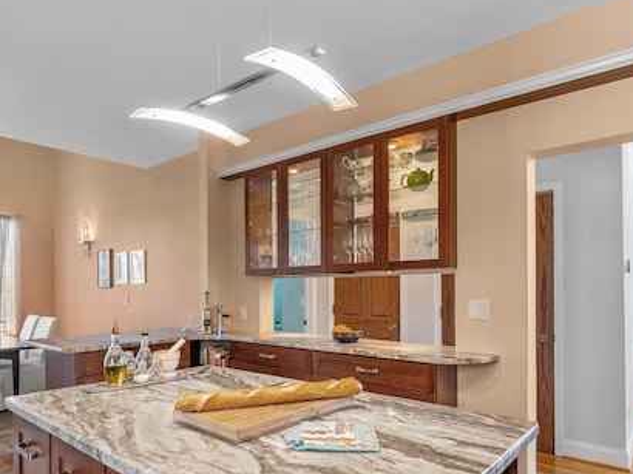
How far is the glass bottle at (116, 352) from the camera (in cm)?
175.7
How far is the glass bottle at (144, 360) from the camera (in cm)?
186.6
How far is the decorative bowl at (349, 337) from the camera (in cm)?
318.0
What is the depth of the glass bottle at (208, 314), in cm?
398.0
